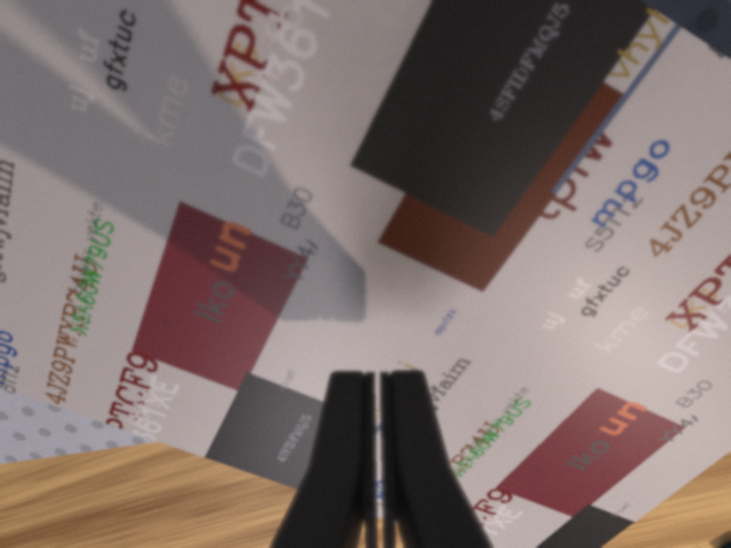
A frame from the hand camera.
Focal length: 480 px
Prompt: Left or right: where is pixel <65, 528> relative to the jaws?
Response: left

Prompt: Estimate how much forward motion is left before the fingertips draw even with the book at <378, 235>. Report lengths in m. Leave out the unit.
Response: 0.017

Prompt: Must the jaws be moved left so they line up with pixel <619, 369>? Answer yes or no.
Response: No

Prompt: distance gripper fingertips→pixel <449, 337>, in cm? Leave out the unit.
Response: 2.4

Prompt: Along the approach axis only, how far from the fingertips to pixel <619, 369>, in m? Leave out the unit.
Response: 0.016

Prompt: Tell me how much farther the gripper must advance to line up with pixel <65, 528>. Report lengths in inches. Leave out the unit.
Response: 2.1

